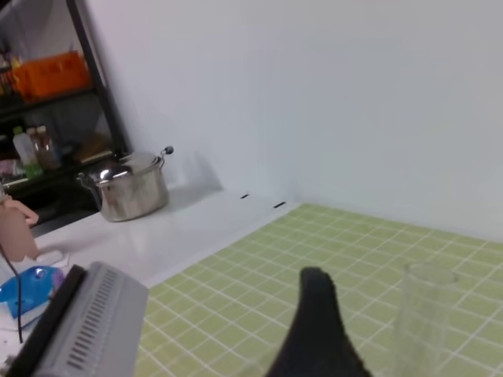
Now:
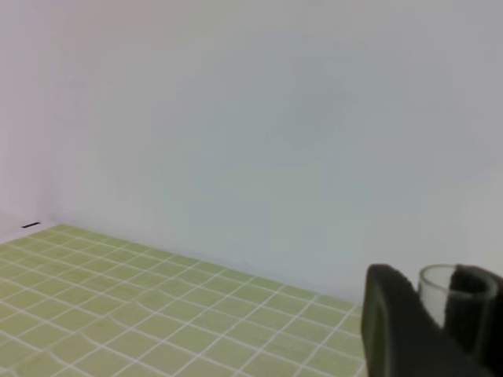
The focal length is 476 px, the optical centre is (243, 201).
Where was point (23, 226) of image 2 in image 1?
[274, 206]
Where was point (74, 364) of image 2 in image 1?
[360, 312]
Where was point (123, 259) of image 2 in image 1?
[366, 231]
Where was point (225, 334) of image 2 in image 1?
[472, 290]
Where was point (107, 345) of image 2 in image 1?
[379, 299]
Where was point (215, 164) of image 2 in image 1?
[442, 148]
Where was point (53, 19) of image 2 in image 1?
[288, 44]
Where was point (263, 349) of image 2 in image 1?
out of view
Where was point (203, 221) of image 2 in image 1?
[434, 196]
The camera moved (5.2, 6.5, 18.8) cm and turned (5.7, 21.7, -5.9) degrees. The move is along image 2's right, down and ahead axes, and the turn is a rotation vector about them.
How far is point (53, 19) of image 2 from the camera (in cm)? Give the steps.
Same point in image 1: (288, 44)
Lens distortion: small
Without the rotation = (288, 44) rotated by (-5.7, -21.7, 5.9) degrees = (119, 88)
Shift in y = 88 − 19 = 69 px
Pixels from centre = 88 − 201 = -113 px
Depth = (focal length × move down − pixels from centre × move ahead) ÷ shift = (476 × 6.5 − (-113) × 18.8) ÷ 69 = (3094 − (-2124.4)) ÷ 69 = 5218.4 ÷ 69 = 75.6 cm
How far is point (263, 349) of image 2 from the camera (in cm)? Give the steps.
Same point in image 1: out of view, so can't triangulate
Estimated depth ≈ 48.6 cm
